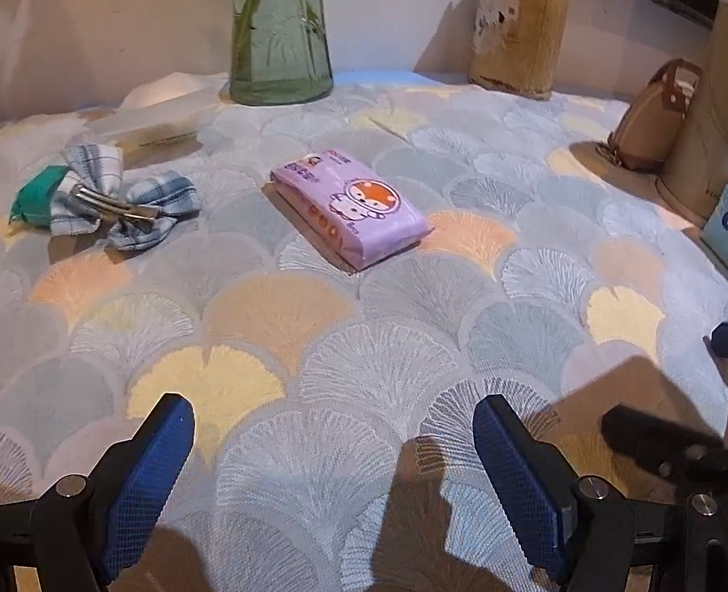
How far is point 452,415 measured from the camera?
0.141 m

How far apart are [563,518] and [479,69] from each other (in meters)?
0.411

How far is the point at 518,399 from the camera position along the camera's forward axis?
146mm

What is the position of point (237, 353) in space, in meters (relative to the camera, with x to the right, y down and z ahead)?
(-0.046, 0.021, 0.152)

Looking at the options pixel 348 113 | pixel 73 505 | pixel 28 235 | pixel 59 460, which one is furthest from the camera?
pixel 348 113

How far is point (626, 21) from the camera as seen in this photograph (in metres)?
0.398

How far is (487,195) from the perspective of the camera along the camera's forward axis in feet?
0.771

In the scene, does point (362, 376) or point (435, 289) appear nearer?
point (362, 376)

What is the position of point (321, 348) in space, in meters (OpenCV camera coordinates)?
(-0.015, 0.019, 0.156)

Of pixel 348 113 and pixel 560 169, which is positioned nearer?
pixel 560 169

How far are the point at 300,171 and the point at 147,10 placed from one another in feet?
0.874

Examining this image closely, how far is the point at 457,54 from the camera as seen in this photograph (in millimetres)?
403

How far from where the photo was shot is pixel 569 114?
1.117 ft

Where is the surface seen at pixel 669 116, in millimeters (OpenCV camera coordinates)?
(241, -135, 246)

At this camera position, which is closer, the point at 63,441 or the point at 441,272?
the point at 63,441

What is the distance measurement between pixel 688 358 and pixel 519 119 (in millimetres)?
233

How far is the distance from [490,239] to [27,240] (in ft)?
0.828

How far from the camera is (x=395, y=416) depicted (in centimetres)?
14.0

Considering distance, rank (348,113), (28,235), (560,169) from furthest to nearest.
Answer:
(348,113), (560,169), (28,235)

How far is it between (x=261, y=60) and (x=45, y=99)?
23.5cm

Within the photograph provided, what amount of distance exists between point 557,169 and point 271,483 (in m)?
0.262

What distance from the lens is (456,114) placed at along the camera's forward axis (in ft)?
1.012

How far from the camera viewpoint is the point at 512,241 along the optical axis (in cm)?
20.8
